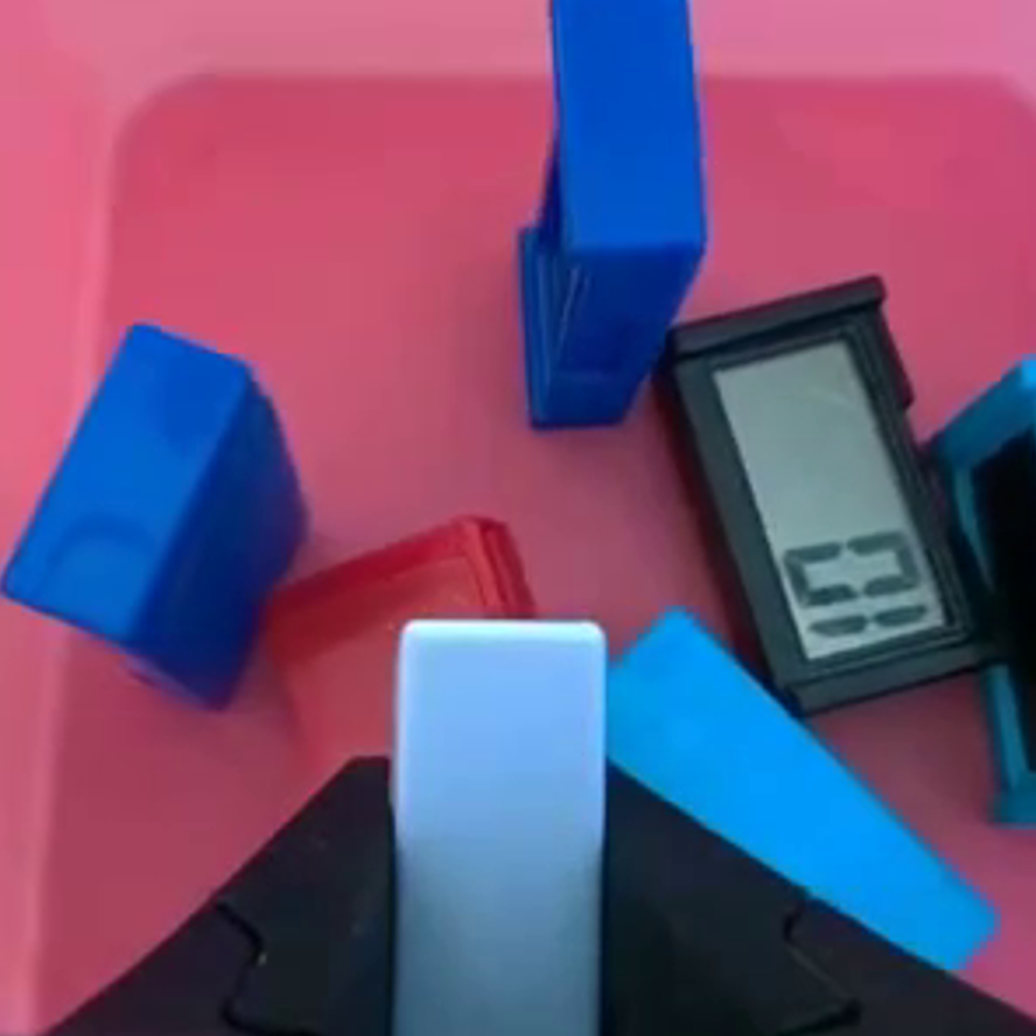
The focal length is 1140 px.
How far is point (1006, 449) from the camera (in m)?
0.157
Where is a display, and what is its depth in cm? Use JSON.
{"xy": [817, 488], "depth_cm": 16.9}
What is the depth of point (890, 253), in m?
0.192
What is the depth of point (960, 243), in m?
0.191
